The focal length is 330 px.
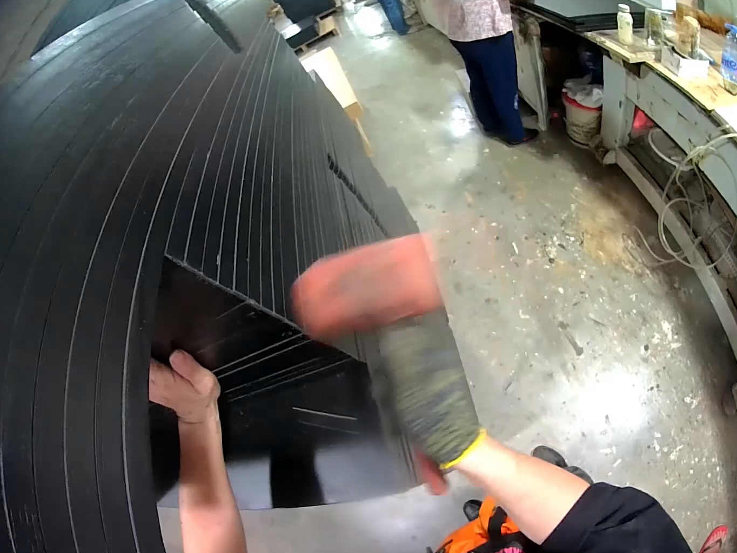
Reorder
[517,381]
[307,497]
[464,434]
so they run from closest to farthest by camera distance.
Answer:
[464,434] → [307,497] → [517,381]

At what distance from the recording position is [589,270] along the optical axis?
1.214m

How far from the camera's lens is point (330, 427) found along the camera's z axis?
0.365m

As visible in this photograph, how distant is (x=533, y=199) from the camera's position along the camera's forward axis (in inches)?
59.02

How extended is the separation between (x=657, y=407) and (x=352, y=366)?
4.274 feet

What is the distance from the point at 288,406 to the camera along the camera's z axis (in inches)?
15.89

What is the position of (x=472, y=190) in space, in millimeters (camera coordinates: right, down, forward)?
(538, -463, 1654)

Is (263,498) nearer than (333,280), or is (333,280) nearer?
(333,280)

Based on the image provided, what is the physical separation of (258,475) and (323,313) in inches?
11.48

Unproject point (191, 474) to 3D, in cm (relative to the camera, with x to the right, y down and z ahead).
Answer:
(-20.5, 21.3, 28.4)

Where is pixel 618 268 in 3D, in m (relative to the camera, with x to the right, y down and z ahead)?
(1.087, -0.068, 1.158)

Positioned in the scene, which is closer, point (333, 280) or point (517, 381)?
point (333, 280)

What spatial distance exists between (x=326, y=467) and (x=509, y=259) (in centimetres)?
134.1

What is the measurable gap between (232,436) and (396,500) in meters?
1.004

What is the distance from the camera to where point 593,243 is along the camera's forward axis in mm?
1259

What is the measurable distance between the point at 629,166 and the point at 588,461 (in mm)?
1319

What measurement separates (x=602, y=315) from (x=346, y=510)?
139.2cm

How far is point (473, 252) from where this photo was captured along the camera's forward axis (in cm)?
153.5

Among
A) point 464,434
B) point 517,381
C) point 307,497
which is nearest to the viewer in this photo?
point 464,434

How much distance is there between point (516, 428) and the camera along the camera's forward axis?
44.47 inches

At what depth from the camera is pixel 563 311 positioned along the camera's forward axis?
3.933 feet

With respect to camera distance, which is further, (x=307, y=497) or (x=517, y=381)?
(x=517, y=381)

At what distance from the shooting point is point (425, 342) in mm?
269
